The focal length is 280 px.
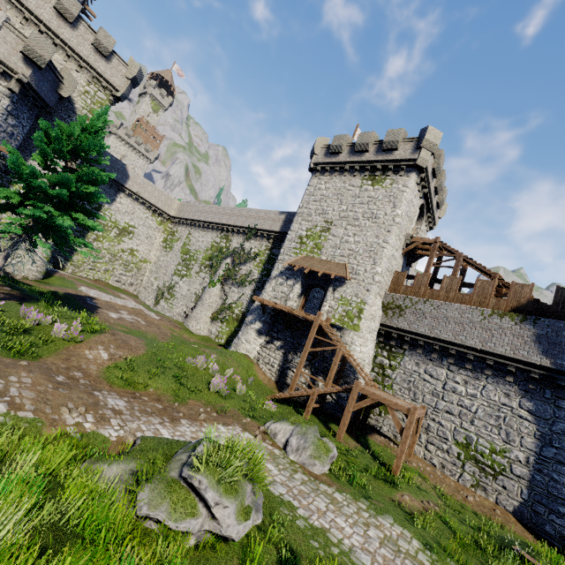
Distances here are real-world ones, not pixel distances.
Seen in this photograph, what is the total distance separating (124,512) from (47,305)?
15602 mm

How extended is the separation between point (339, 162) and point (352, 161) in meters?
1.32

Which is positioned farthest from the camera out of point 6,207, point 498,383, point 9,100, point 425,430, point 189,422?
point 9,100

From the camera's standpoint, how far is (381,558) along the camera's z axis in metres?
7.59

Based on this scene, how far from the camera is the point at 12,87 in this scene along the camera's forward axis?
2006cm

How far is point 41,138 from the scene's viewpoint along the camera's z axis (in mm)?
13047

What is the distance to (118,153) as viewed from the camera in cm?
6738

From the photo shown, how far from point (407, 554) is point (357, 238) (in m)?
18.9

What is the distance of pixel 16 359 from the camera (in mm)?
9617

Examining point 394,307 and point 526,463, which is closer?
point 526,463

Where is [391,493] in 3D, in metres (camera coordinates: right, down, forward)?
(4.47, 8.68, 11.59)

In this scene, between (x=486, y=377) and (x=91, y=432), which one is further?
(x=486, y=377)

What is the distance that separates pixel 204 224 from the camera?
39.2 metres

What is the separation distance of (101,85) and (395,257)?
31.5 meters

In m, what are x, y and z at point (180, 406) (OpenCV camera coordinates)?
(-4.38, 5.33, 12.15)

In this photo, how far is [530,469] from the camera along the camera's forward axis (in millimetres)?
13953

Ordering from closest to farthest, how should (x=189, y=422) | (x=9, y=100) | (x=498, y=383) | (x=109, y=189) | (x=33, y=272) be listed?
(x=189, y=422)
(x=498, y=383)
(x=9, y=100)
(x=33, y=272)
(x=109, y=189)

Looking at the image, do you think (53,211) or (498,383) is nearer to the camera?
(53,211)

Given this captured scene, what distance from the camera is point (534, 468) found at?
1386 centimetres

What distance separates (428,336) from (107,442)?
18.6m

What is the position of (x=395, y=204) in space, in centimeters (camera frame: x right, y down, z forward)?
(897, -618, 2233)

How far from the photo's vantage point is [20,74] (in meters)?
20.0

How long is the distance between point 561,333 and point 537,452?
6121mm
